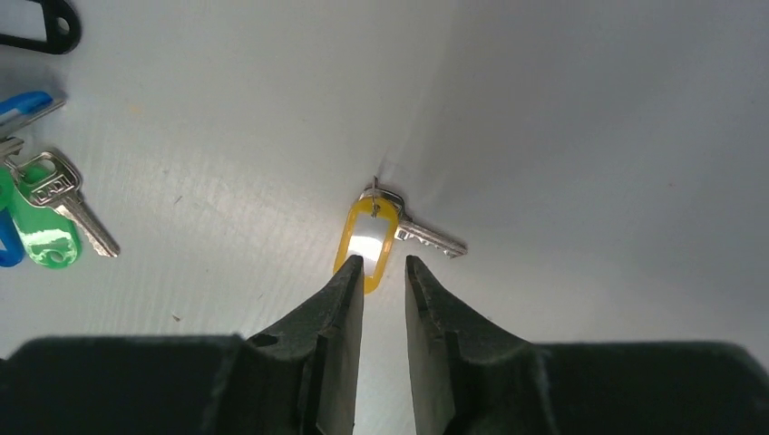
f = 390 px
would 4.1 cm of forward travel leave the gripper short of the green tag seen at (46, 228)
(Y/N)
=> N
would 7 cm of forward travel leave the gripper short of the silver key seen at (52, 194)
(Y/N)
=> N
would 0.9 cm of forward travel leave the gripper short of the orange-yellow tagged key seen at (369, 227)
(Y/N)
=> Y
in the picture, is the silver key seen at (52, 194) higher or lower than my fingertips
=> Higher
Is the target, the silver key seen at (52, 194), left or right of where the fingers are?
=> Left
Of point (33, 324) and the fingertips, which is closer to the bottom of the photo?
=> Point (33, 324)
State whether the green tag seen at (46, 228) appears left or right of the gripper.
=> Left
